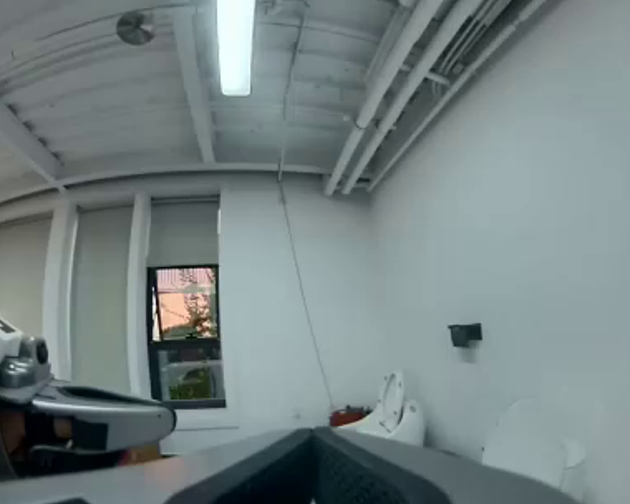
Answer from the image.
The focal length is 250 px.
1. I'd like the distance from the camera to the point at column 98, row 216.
7.5 ft
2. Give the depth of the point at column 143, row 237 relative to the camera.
7.3 ft
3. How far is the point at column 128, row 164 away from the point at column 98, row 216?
2.3 ft
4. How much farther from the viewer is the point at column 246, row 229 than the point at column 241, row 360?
1.4 ft
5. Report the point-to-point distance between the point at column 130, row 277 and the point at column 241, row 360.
4.3 ft
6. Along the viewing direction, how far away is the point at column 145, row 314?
6.8 ft
